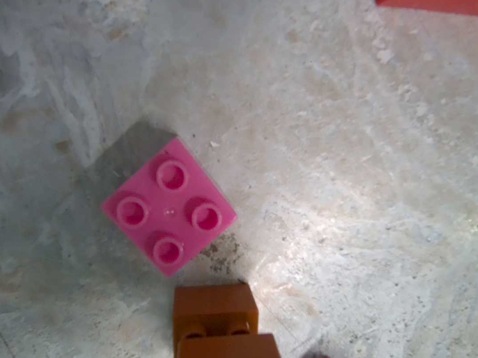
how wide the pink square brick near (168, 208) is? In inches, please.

1.2

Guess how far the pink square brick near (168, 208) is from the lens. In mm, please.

95

